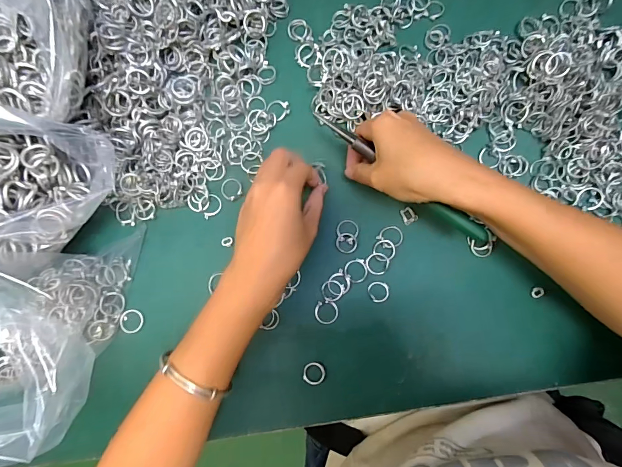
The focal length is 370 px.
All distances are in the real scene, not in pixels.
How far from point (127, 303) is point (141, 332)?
32mm

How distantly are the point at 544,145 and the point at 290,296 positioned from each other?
289mm

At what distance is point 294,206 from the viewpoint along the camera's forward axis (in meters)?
0.29

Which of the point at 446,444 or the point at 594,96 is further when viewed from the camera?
the point at 594,96

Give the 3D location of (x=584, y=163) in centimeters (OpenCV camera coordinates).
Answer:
(25.8, -6.5, 33.9)

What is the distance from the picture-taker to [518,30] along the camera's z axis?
37.7 cm

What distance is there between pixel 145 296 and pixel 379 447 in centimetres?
26.9

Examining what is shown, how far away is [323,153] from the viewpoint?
372 millimetres

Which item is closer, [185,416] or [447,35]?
[185,416]

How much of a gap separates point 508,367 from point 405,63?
0.32 meters

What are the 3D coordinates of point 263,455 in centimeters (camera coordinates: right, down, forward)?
(-14.0, 66.2, 107.4)

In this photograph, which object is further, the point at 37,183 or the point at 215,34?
the point at 215,34

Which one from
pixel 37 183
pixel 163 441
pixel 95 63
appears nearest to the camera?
pixel 163 441

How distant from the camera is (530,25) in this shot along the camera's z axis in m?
0.38

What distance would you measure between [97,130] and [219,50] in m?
0.14

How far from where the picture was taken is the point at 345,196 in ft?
1.20

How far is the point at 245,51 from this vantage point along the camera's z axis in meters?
0.39

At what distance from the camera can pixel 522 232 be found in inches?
9.50

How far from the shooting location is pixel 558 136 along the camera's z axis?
1.128 feet

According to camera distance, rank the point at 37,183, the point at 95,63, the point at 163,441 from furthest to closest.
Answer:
the point at 95,63 > the point at 37,183 > the point at 163,441

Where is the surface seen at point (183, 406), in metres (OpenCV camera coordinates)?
(-0.096, 0.130, 0.274)

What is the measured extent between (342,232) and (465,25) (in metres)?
0.25

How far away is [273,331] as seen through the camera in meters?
0.35
